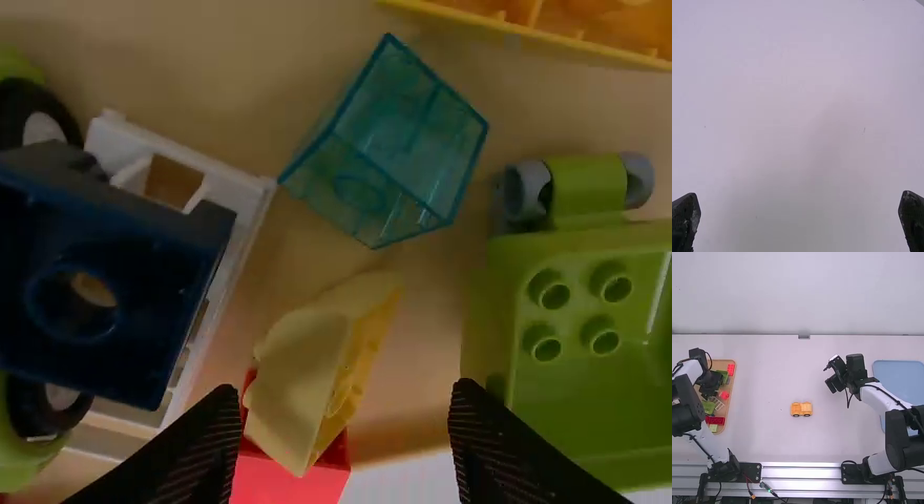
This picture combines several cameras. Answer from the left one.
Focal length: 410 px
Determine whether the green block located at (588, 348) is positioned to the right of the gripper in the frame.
Yes.

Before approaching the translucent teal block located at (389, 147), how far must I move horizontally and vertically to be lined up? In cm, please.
right 1, then up 6

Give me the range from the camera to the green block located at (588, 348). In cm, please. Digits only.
9

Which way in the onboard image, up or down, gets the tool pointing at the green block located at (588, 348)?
up

